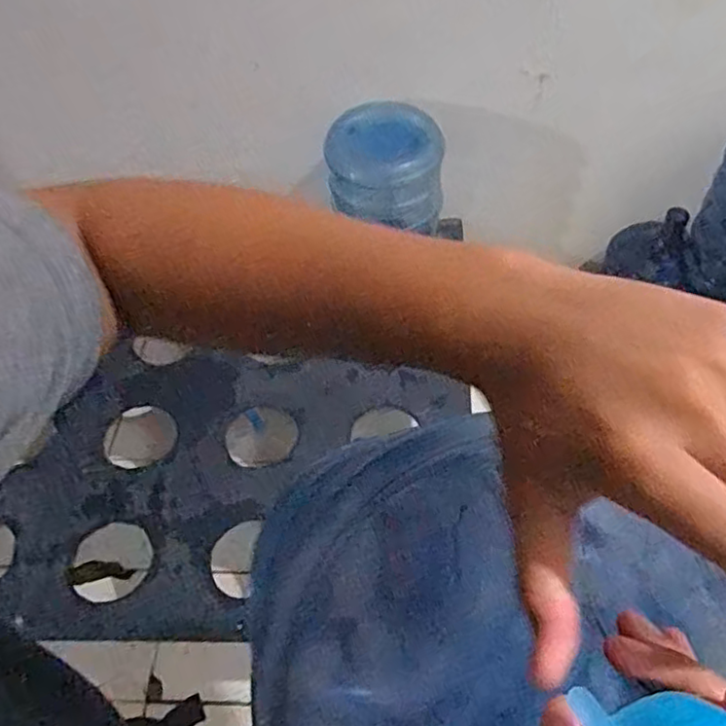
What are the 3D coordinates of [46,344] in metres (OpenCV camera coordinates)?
(-0.134, -0.007, 0.286)

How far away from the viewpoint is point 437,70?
141.4 centimetres

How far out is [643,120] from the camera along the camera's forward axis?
1546 mm

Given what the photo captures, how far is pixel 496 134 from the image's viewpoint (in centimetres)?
156.2

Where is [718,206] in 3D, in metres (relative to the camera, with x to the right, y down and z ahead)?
(0.814, -0.352, 1.397)

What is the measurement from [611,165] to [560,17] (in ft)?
1.420

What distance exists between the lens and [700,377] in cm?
18.7

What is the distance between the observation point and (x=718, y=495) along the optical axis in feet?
0.575

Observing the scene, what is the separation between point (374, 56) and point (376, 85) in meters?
0.056

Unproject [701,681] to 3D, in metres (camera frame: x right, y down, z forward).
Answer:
(0.120, 0.112, 0.211)

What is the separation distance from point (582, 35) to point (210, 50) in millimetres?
795

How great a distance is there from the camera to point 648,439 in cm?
18.1

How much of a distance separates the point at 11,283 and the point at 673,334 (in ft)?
0.870

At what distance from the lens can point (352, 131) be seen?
4.592 feet

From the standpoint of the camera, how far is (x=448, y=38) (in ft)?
4.548

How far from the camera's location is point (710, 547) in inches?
7.02
